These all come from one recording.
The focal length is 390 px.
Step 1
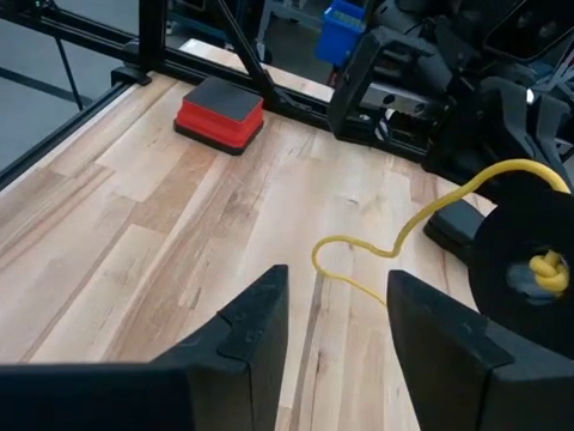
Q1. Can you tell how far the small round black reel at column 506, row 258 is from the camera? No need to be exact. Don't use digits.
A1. six inches

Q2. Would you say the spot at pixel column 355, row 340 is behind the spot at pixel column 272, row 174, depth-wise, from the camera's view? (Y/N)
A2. N

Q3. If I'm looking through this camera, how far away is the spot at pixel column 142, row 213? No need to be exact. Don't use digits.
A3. eighteen inches

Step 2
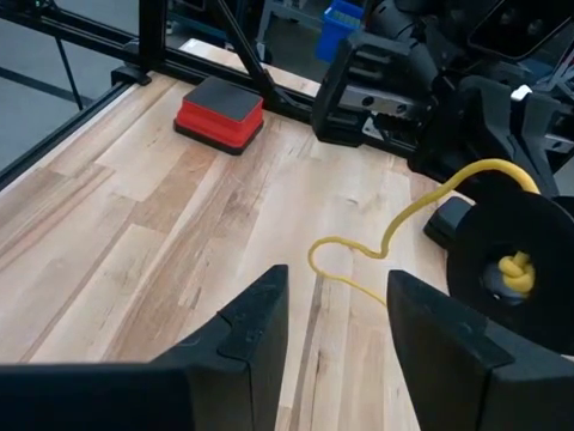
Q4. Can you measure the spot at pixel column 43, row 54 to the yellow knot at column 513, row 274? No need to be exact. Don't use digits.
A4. ninety-seven inches

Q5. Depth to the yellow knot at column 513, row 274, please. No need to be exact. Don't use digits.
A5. six inches

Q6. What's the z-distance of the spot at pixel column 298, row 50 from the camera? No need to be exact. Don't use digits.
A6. one hundred eight inches

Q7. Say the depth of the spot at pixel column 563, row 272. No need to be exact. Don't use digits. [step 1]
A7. six inches

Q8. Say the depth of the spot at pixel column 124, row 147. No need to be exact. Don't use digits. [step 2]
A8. twenty-one inches

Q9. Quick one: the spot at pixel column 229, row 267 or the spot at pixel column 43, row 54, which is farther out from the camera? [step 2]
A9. the spot at pixel column 43, row 54

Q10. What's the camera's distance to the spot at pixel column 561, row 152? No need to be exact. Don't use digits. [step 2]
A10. ten inches

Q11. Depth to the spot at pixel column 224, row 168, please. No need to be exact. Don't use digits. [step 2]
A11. twenty-two inches

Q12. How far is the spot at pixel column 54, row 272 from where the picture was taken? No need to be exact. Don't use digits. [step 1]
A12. fifteen inches

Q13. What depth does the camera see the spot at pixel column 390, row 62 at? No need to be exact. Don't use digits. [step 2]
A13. seven inches

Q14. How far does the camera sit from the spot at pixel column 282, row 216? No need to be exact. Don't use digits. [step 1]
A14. twenty inches

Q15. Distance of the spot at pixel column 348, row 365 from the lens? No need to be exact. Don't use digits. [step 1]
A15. fifteen inches

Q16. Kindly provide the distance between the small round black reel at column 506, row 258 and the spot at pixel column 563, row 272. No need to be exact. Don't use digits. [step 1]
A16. one inch

